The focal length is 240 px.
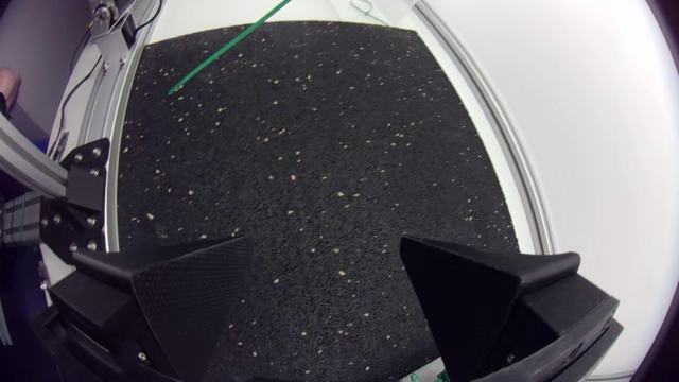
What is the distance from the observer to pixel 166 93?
0.280m

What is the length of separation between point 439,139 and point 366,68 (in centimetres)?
17.0

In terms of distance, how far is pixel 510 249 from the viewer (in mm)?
317

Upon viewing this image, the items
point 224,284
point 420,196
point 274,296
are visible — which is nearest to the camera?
point 224,284

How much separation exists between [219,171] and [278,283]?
0.474ft

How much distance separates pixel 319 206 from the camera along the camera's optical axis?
0.903 ft

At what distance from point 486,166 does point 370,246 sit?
0.886 ft

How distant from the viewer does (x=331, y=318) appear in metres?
0.232

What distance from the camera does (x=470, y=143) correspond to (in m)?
0.373

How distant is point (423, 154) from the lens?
0.337m

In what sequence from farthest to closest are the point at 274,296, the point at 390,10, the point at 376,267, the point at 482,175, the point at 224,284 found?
the point at 390,10 > the point at 482,175 > the point at 376,267 > the point at 274,296 > the point at 224,284

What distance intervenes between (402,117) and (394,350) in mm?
329

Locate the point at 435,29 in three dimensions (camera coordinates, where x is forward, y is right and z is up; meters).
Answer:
(0.505, 0.281, 0.398)

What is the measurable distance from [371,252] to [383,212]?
0.168 feet

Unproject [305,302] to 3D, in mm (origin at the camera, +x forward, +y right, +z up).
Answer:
(233, -26, -132)

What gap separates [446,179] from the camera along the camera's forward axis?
332 millimetres

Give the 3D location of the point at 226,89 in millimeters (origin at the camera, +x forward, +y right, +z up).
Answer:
(303, -146, 126)

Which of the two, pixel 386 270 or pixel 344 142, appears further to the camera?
pixel 344 142

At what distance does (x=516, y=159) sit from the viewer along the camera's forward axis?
38.8 cm

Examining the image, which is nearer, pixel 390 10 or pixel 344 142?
pixel 344 142

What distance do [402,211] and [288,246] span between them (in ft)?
0.487

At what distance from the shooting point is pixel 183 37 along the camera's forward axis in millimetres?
324

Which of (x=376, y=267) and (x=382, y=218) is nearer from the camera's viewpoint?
(x=376, y=267)
